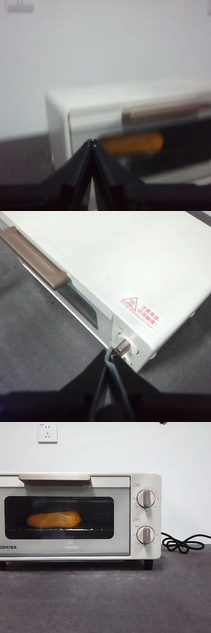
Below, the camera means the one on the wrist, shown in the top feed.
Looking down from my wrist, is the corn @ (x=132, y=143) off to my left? Nope.
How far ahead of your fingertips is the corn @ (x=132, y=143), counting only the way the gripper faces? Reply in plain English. The forward distance from the fingertips along the approach axis to the corn @ (x=132, y=143) is 6.0in.
